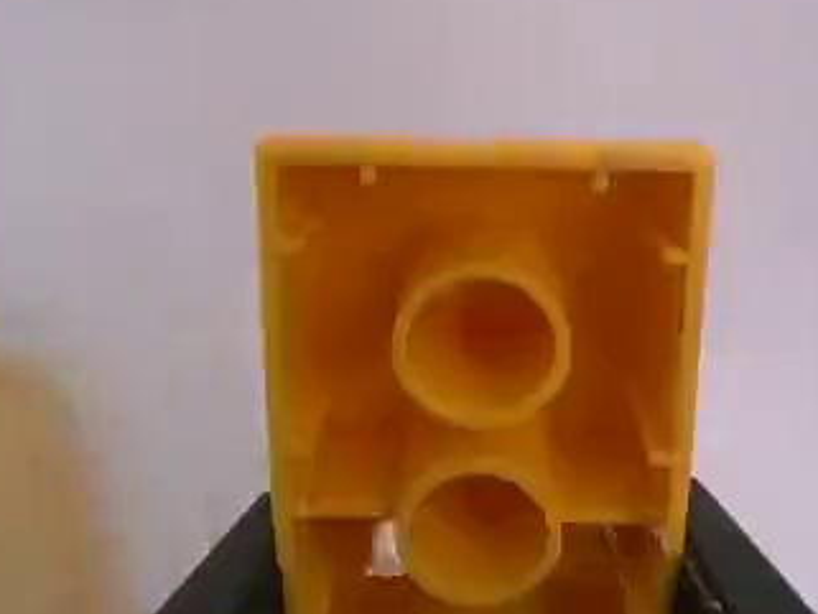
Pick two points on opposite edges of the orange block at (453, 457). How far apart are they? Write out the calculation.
Actual size ~ 3.2 cm
Opposite edges: (271, 457), (691, 457)
Size in pixels = 691 - 271 = 420 px
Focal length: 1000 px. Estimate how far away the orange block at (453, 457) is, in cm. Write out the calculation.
Distance = focal length * actual size / size in pixels = 1000 * 3.2 / 420 = 7.6 cm
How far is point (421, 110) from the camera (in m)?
0.354
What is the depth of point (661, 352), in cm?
7.5
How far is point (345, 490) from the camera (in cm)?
7.7
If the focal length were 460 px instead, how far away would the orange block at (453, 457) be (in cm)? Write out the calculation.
Distance = focal length * actual size / size in pixels = 460 * 3.2 / 420 = 3.5 cm
